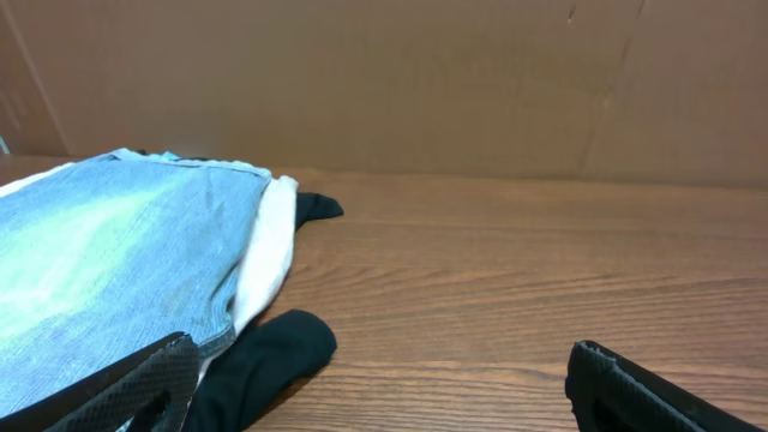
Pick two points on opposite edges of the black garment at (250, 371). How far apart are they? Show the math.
True span ≈ 4.8 cm
Endpoints: (230, 347), (273, 400)
Span in pixels = √((273 - 230)² + (400 - 347)²) = 68 px
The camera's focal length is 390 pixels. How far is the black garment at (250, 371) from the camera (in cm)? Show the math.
Distance = focal length × true span / span in pixels = 390 × 4.8 / 68 = 27.5 cm
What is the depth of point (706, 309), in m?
0.386
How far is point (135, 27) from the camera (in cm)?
49.6
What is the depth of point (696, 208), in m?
0.592
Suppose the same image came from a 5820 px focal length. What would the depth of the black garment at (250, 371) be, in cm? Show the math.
Distance = focal length × true span / span in pixels = 5820 × 4.8 / 68 = 410.8 cm
